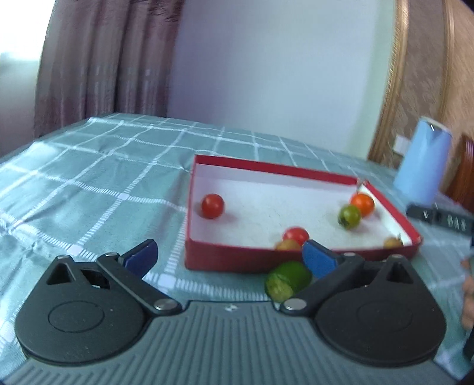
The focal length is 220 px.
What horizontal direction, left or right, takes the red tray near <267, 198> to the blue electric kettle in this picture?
Right.
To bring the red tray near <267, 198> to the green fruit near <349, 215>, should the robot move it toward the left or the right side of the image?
Right.
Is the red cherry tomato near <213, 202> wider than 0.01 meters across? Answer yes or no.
Yes.
